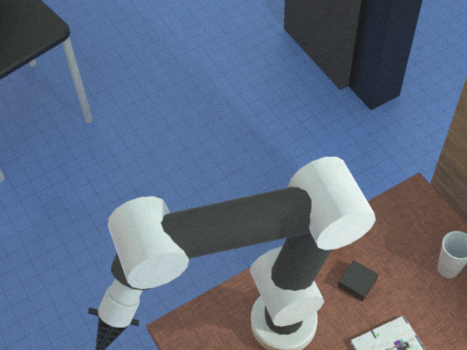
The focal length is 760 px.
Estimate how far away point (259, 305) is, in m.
1.596
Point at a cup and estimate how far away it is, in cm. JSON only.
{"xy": [454, 249], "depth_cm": 164.6}
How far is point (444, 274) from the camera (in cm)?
165.0
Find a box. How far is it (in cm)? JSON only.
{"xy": [357, 280], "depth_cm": 163.0}
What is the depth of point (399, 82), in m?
2.730
